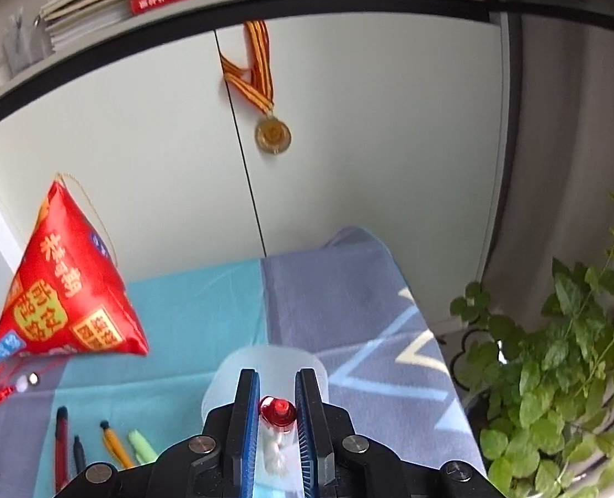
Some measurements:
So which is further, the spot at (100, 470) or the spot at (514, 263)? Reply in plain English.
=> It would be the spot at (514, 263).
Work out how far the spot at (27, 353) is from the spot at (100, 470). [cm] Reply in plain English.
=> That's roughly 35.1 cm.
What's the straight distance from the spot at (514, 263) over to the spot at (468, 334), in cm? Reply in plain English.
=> Around 28.8 cm, point to point.
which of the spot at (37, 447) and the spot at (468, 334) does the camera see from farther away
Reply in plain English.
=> The spot at (468, 334) is further.
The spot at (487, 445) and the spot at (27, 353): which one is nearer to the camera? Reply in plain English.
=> It's the spot at (27, 353).
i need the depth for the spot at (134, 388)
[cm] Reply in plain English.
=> Estimated at 28.3 cm.
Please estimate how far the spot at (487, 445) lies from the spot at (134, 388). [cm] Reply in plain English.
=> Close to 45.2 cm.
